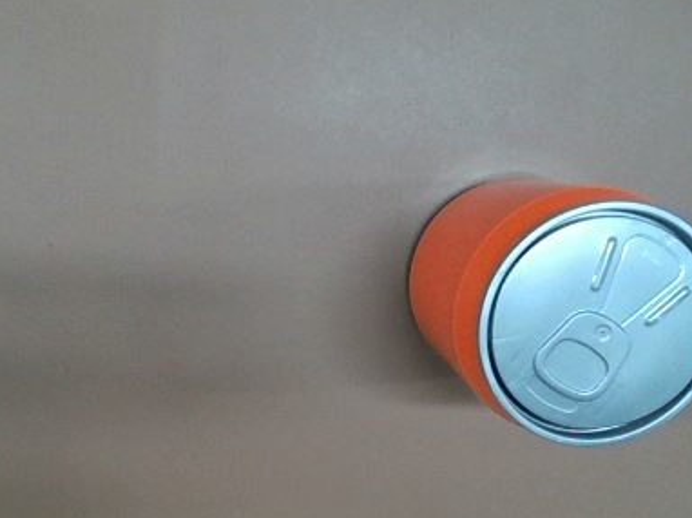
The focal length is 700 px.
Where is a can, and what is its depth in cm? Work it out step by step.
Location: (573, 301)
Endpoints: (507, 418), (626, 190)
Apparent size = sqrt((626 - 507)^2 + (418 - 190)^2) = 257 px
True size: about 16.6 cm
Depth = focal length * true size / apparent size = 700 * 16.6 / 257 = 45.2 cm
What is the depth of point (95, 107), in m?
0.622
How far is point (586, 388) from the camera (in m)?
0.468
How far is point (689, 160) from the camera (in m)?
0.626
